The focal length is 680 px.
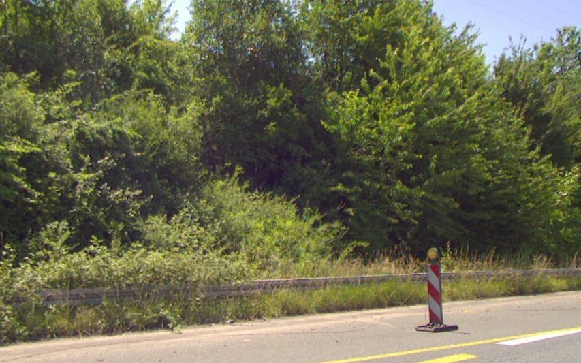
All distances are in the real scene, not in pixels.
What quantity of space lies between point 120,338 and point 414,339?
4.78 meters

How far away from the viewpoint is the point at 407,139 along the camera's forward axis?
2711cm

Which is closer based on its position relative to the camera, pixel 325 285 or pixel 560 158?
pixel 325 285

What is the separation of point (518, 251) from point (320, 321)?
18.4 metres

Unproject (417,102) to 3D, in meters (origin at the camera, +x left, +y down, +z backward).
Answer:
(-4.55, -2.71, -25.71)

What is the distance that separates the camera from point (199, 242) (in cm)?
1742

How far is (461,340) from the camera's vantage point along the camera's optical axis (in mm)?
11135

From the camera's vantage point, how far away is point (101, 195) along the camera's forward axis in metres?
16.0

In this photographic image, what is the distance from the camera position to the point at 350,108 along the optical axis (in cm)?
2489

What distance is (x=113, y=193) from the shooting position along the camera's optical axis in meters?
15.9

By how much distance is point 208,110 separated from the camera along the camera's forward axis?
943 inches

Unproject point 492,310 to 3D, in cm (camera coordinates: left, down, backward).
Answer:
(-479, 300, -1672)

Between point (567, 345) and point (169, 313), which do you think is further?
point (169, 313)

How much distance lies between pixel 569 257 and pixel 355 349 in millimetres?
26452

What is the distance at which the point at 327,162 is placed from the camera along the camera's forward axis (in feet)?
86.8

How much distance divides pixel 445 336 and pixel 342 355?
3045 millimetres

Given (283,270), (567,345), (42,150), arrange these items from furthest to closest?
1. (283,270)
2. (42,150)
3. (567,345)

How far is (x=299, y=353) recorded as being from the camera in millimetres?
9336

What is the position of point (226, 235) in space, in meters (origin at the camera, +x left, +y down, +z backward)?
(1.71, 1.39, -17.83)

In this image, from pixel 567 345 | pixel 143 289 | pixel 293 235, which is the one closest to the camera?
pixel 567 345

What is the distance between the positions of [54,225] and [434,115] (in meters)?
16.9

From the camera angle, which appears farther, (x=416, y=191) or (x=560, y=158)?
(x=560, y=158)

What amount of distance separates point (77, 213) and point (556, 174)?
27.8m
